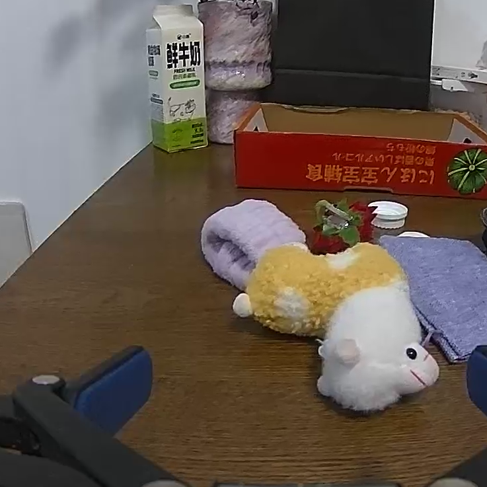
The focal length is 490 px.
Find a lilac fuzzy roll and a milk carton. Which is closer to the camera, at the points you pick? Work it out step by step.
Lilac fuzzy roll: at (237, 233), depth ≈ 36.4 cm
Milk carton: at (174, 36), depth ≈ 69.0 cm
Compare the depths: 36.4 < 69.0
Answer: lilac fuzzy roll
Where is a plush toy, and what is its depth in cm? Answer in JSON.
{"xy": [347, 299], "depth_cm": 28.2}
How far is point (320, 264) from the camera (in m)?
0.306
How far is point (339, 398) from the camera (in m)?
0.248
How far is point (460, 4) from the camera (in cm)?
82.2
